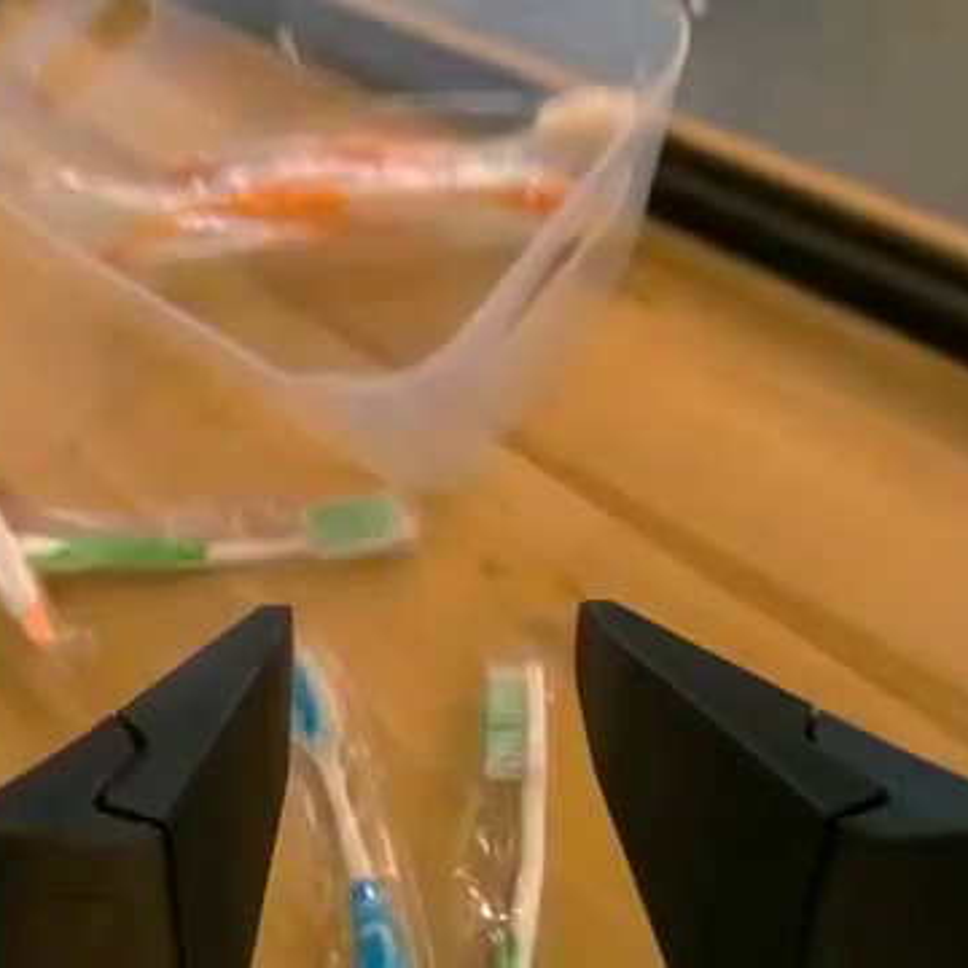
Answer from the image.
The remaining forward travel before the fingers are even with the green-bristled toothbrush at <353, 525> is 14.2 cm.
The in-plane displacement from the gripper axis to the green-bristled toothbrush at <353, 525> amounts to 1.5 cm to the left and 4.7 cm down.
